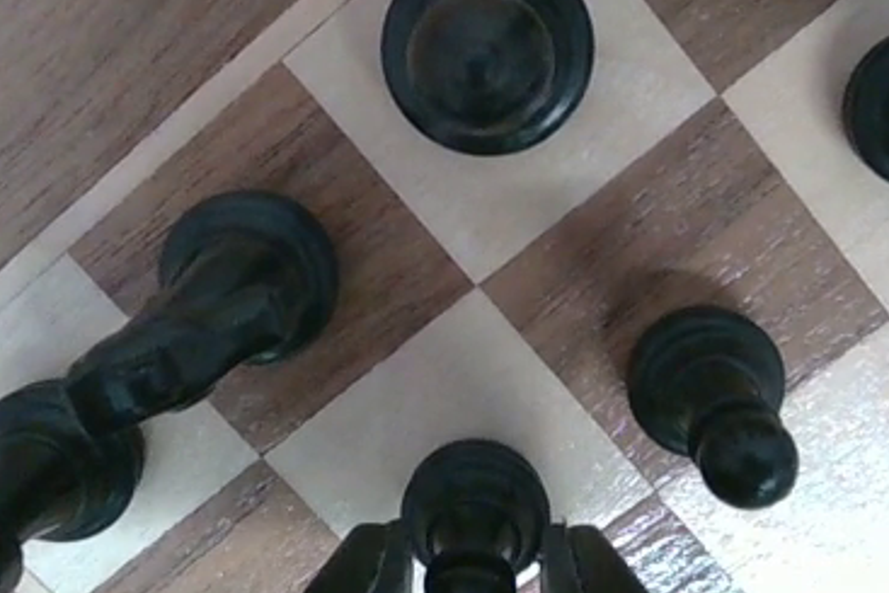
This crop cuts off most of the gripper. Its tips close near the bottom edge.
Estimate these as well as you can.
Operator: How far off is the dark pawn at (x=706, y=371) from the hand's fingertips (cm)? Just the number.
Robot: 3.1
